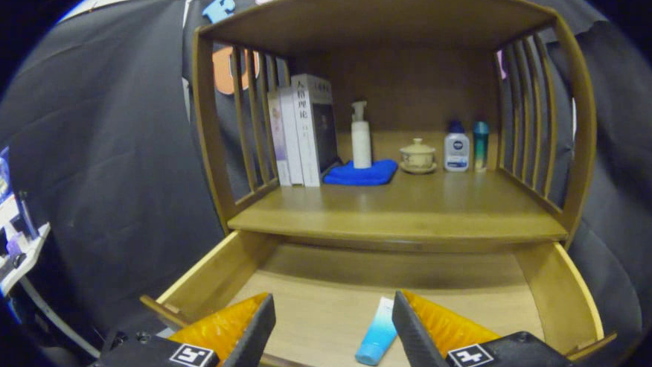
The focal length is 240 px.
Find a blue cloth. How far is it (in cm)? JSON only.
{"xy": [343, 175], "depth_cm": 51.6}
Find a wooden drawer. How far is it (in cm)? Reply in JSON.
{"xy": [512, 286], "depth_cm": 30.8}
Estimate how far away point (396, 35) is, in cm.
40.2
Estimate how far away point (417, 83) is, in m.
0.497
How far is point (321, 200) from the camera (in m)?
0.426
